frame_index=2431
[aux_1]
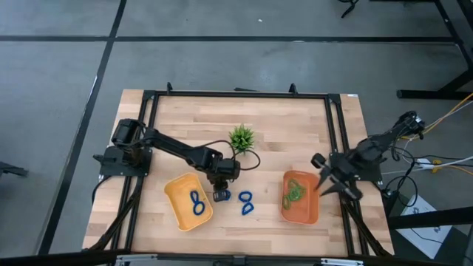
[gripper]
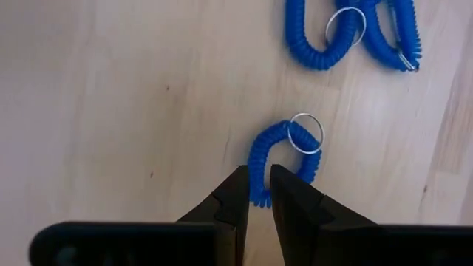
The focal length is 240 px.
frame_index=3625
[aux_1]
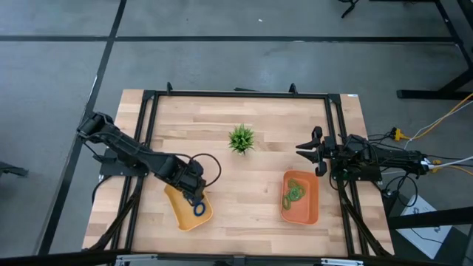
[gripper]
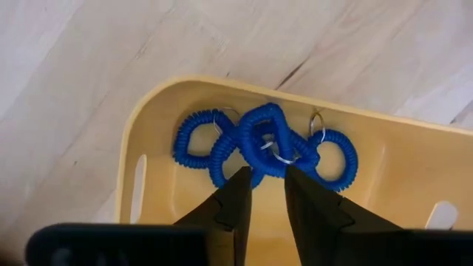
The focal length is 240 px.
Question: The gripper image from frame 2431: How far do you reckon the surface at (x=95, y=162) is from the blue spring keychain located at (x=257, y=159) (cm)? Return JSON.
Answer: {"answer_cm": 8.4}

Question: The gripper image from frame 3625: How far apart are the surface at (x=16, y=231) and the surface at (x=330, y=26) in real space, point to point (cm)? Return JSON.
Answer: {"answer_cm": 30.8}

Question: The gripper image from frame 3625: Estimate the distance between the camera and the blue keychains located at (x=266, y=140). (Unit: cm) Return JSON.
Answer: {"answer_cm": 18.4}

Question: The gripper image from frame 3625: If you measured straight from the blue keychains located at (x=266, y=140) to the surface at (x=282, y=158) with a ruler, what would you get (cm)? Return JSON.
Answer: {"answer_cm": 1.8}

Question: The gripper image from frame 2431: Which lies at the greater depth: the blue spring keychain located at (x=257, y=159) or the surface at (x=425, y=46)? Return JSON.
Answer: {"answer": "surface at (x=425, y=46)"}

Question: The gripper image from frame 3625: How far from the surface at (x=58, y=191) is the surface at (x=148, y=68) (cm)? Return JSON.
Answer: {"answer_cm": 12.8}

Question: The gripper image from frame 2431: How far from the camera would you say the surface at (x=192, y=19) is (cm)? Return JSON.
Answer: {"answer_cm": 12.3}

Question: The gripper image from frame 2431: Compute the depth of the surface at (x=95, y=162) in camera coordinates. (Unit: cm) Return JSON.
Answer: {"answer_cm": 12.0}

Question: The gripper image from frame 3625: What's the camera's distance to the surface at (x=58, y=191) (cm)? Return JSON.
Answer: {"answer_cm": 19.6}

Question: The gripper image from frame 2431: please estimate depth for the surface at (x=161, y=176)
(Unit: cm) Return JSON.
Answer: {"answer_cm": 12.9}

